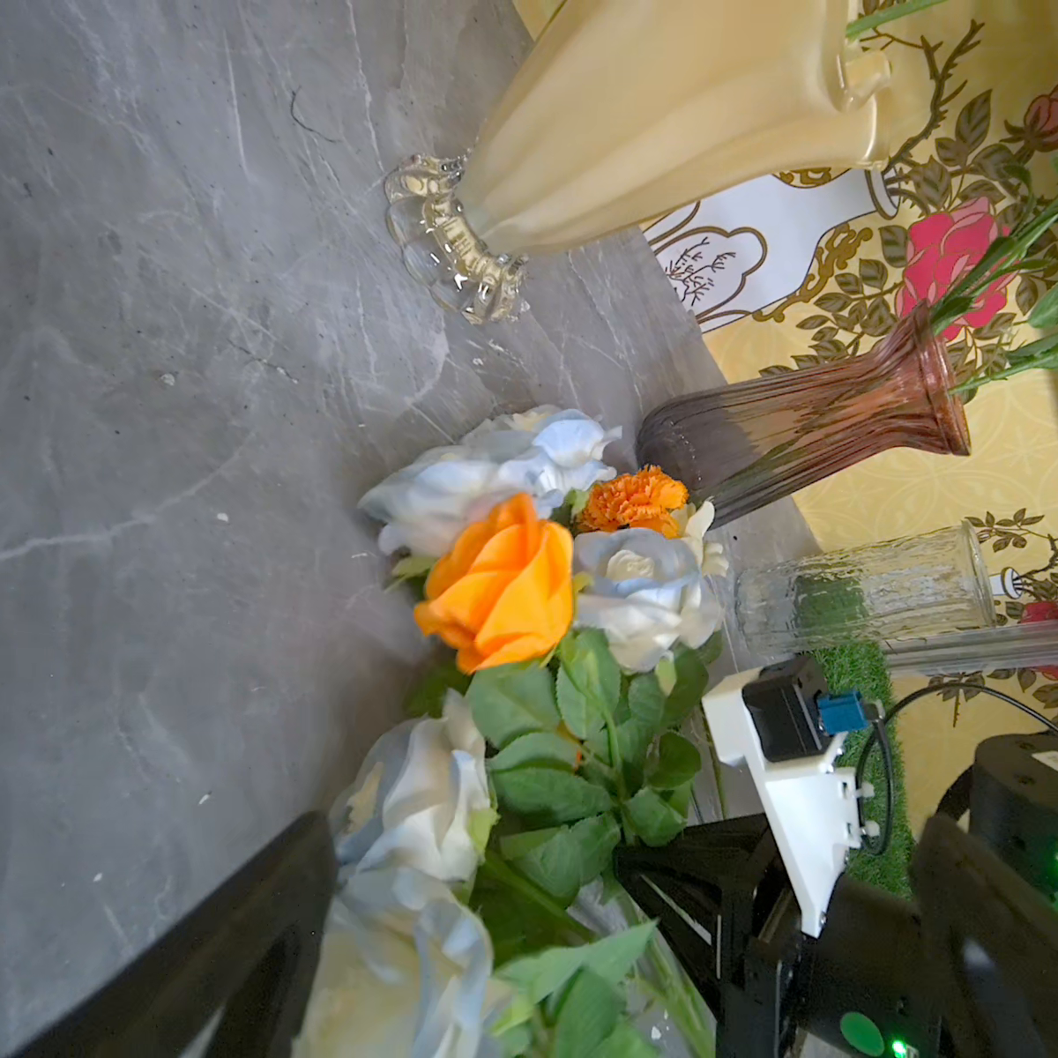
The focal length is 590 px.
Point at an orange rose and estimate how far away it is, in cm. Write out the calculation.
Position in the image: (501, 589)
Edge pixels: (456, 648), (563, 527)
Apparent size = √((563 - 456)² + (648 - 527)²) = 162 px
Real size ≈ 6.0 cm
Distance = focal length · real size / apparent size = 590 · 6.0 / 162 = 21.9 cm
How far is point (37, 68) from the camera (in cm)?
20.5
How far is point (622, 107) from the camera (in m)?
0.241
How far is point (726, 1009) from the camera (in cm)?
22.6
